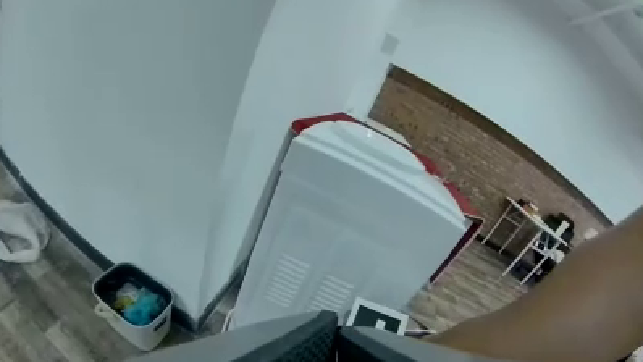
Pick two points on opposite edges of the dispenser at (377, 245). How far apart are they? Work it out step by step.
Physical size ~ 29.0 cm
Endpoints: (264, 213), (446, 265)
Size in pixels = sqrt((446 - 264)**2 + (265 - 213)**2) = 189 px
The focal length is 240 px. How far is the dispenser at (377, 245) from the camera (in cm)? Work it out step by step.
Distance from the camera = focal length * physical size / size in pixels = 240 * 29.0 / 189 = 36.8 cm
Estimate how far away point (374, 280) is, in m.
0.39
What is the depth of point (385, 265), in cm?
37.0
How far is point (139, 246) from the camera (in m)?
0.65
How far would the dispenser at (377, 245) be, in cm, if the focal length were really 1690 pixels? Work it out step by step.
Distance from the camera = focal length * physical size / size in pixels = 1690 * 29.0 / 189 = 259.3 cm
